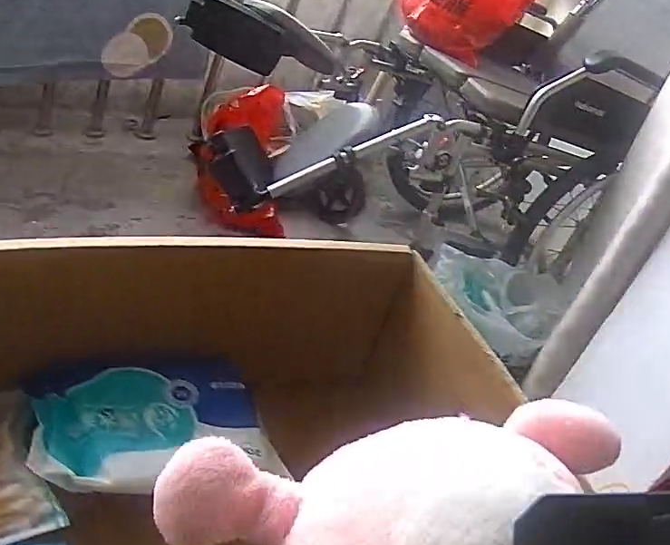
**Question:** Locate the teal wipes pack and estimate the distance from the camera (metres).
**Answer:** x=145, y=418, 0.35 m

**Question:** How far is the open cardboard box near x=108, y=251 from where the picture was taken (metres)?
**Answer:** 0.35 m

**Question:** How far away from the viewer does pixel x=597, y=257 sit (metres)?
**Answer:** 1.18 m

